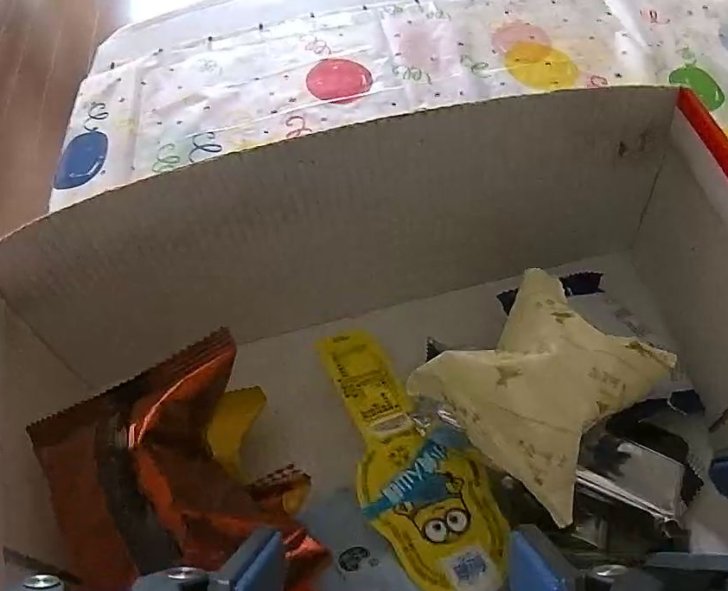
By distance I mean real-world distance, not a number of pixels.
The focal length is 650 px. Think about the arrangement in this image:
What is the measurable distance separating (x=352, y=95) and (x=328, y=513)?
25.6 cm

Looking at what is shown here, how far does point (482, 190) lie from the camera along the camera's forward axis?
250mm

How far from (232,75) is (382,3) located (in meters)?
0.126

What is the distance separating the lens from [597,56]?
1.300ft

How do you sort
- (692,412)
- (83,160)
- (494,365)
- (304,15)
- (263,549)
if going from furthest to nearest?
(304,15) > (83,160) > (692,412) > (494,365) > (263,549)

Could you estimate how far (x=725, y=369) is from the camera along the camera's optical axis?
8.96 inches

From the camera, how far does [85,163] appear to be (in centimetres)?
38.7

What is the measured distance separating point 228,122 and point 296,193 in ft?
0.589

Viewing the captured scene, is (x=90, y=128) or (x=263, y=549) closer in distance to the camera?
(x=263, y=549)

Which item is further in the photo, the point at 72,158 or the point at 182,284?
the point at 72,158

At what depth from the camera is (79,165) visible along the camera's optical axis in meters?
0.387

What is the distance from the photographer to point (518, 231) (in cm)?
27.4

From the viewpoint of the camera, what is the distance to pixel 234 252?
249 mm

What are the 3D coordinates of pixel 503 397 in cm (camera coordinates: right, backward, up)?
(4.3, -19.5, -3.1)

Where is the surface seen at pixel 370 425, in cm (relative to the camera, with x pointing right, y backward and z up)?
(0.2, -25.1, -5.1)

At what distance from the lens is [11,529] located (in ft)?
0.592

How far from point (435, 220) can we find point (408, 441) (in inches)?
3.47

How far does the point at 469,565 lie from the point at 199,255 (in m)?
0.154

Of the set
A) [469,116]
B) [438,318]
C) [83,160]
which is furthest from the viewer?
[83,160]

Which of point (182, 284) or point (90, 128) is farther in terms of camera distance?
point (90, 128)

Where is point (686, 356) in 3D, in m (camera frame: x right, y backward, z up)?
(0.141, -0.259, -0.023)

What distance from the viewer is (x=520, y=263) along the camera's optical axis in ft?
0.957

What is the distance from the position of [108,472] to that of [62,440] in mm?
36
